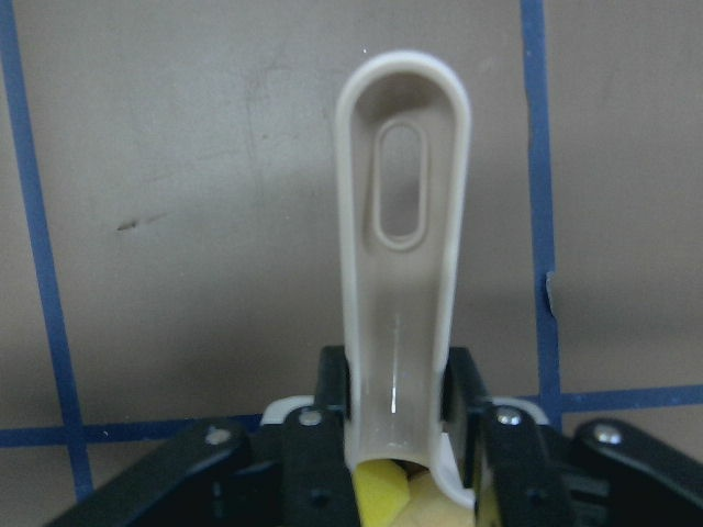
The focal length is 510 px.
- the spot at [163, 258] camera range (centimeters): 25.1
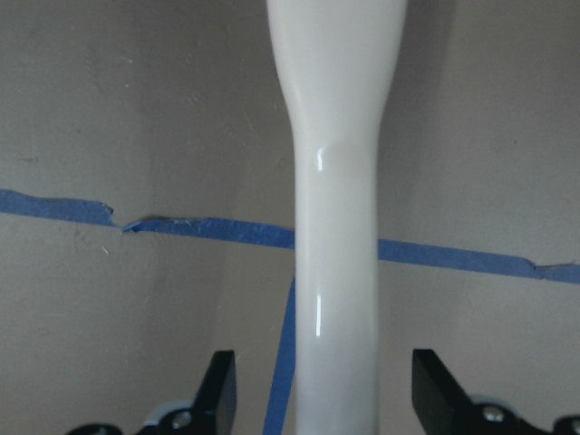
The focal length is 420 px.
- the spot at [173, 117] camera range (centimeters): 16.4
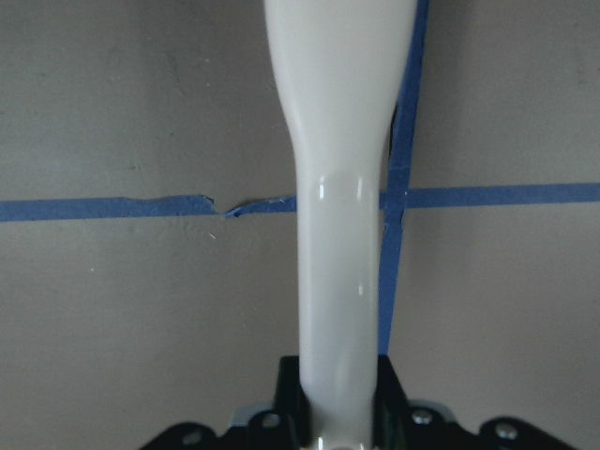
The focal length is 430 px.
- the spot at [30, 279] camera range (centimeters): 20.9
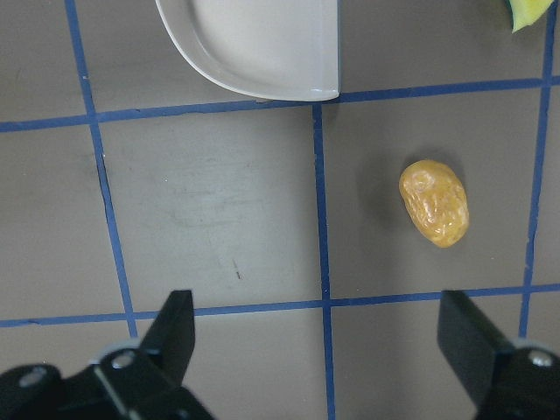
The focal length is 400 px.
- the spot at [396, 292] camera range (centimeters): 46.9
